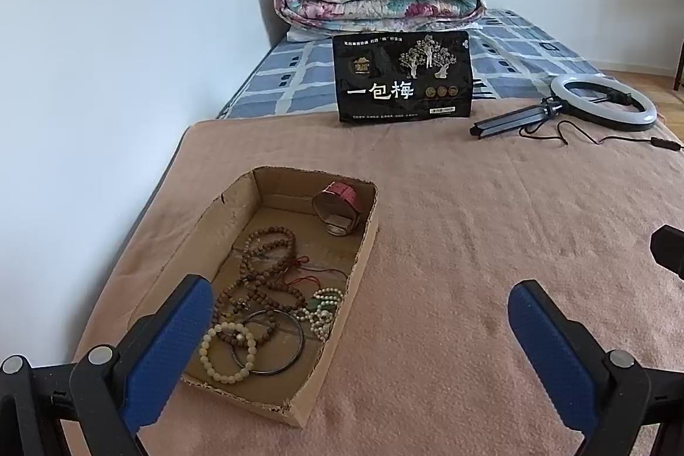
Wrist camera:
So in this shot, is the black snack bag at pixel 389,77 right or left of the cardboard tray at pixel 269,195?
Right.
Quick one: the black snack bag at pixel 389,77 narrower than 20 cm?
Yep.
For the cardboard tray at pixel 269,195 to reach the black snack bag at pixel 389,77, which vertical direction in the image does it need to move?
Up.
